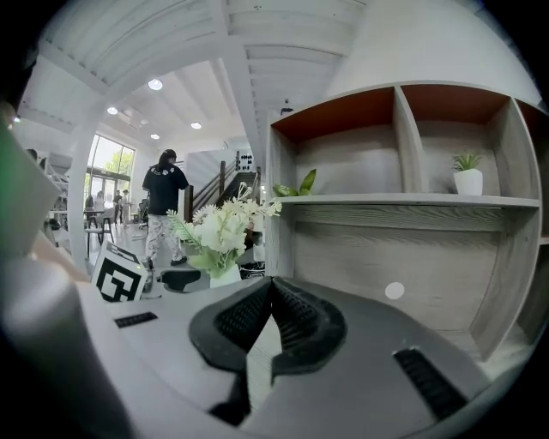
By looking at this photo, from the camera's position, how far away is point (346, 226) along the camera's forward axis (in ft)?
1.022

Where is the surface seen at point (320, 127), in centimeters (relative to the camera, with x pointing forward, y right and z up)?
(29.9, 12.3, 24.2)

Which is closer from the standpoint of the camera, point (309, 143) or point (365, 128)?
point (365, 128)

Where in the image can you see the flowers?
(222, 229)

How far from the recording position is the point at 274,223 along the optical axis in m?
0.339

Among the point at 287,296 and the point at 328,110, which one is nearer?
the point at 287,296

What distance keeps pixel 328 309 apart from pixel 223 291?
6.6 cm

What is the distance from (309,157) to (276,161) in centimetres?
11.6

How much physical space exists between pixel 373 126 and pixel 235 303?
0.437 metres

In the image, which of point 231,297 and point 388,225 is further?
point 388,225

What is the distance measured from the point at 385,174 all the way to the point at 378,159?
41mm

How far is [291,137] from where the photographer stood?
364 mm

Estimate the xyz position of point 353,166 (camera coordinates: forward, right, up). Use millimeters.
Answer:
(297, 207, 131)

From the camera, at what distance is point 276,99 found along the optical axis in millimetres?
1527

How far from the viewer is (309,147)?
0.372m

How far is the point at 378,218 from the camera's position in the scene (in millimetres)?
258

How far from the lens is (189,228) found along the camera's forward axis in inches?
8.40

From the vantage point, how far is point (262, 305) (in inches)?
3.47
